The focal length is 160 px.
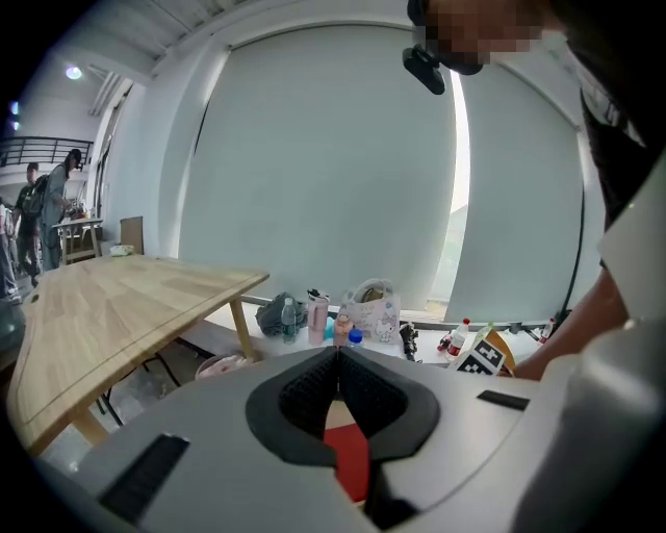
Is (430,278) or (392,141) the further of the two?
(430,278)

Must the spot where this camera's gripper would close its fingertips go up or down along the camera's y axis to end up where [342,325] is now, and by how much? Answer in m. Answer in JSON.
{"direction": "down", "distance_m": 0.189}

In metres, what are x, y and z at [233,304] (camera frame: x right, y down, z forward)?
(-0.397, 0.141, 0.540)

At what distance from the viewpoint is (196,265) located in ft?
1.909

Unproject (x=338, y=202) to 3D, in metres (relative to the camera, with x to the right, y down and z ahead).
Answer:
(0.013, -0.325, 0.744)

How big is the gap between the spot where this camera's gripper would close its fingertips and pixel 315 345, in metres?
0.674

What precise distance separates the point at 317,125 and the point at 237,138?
49.5 centimetres

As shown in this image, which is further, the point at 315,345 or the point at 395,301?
the point at 395,301

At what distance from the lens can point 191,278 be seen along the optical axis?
438 millimetres

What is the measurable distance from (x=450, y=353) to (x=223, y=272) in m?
1.066

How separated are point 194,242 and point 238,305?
28.38 inches

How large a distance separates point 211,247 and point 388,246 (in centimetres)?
106.5

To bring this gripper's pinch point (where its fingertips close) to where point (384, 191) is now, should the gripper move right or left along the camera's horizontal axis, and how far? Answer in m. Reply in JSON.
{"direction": "right", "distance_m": 0.229}

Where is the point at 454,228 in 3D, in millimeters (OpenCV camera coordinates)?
(634, -214, 718)

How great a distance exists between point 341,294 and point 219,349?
31.87 inches

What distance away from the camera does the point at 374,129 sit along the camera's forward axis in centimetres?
63.3

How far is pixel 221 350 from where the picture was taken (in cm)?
74.4

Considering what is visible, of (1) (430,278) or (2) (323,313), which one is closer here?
(2) (323,313)

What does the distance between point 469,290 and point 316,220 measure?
955 mm

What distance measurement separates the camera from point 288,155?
703 mm

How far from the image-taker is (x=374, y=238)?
774 mm

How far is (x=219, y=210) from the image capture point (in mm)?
798

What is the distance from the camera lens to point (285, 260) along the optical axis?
0.836m

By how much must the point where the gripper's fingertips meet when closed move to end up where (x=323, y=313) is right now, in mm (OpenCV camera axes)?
(-63, 143, 547)

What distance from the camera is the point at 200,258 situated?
86.8 centimetres
